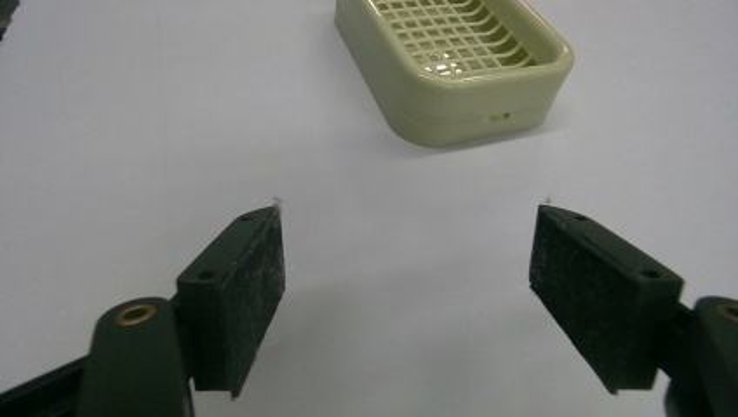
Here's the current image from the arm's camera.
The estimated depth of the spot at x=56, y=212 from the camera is 14cm.
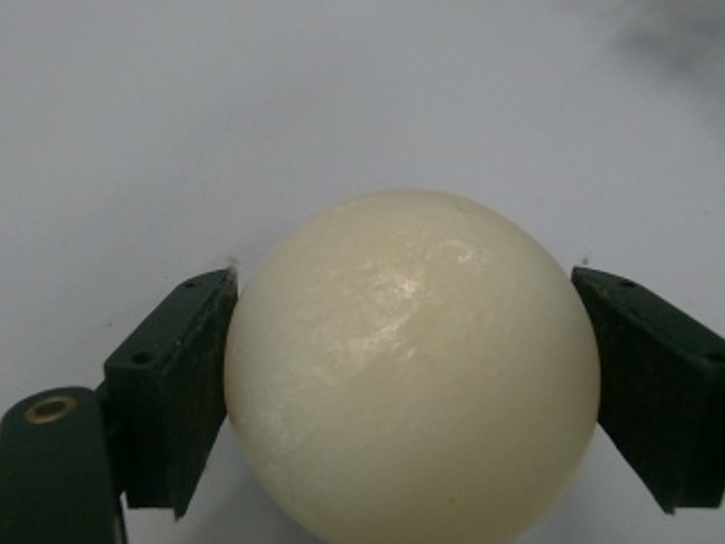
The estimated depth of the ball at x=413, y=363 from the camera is 7cm.
